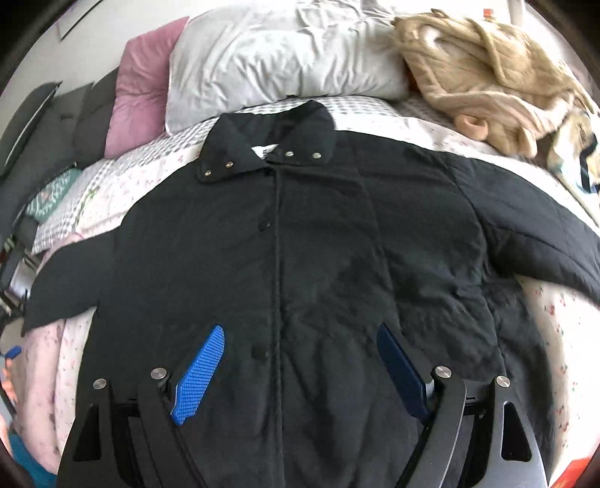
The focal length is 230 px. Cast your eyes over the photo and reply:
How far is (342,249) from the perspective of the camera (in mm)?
250

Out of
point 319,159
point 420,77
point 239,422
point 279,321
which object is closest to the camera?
point 239,422

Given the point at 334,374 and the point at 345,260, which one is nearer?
the point at 334,374

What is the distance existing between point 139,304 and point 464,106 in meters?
0.70

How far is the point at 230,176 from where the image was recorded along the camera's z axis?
351mm

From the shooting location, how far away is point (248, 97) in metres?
0.55

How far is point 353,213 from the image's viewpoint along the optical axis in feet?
0.89

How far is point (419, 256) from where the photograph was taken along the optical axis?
222 mm

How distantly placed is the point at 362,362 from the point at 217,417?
0.15 meters

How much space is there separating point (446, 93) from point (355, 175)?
397 mm

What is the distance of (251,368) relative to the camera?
7.70 inches

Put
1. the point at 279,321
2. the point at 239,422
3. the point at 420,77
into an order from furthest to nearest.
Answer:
1. the point at 420,77
2. the point at 279,321
3. the point at 239,422

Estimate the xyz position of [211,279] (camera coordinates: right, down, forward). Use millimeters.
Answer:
(-103, 28, 256)

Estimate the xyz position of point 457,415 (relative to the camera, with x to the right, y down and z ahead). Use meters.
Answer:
(0.048, 0.049, 0.045)

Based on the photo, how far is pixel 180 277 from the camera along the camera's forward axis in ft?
0.86

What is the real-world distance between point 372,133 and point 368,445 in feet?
1.53

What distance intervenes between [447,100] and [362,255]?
1.564ft

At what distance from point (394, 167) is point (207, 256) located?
28.0 centimetres

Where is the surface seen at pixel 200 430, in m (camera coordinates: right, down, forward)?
(-0.097, 0.171, 0.163)

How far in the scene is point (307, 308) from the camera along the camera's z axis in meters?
0.22

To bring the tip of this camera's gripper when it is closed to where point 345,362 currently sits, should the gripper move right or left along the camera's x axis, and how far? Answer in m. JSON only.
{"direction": "right", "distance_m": 0.038}

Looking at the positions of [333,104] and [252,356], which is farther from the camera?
[333,104]

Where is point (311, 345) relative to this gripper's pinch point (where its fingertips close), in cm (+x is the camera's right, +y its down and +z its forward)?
(0.9, 4.6, 7.1)

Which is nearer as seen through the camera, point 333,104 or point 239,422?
point 239,422

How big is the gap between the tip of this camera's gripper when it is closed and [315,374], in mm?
86

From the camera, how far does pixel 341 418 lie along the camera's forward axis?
0.15 m

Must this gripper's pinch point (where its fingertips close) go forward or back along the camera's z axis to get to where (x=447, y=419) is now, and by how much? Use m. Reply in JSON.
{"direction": "back", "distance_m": 0.084}
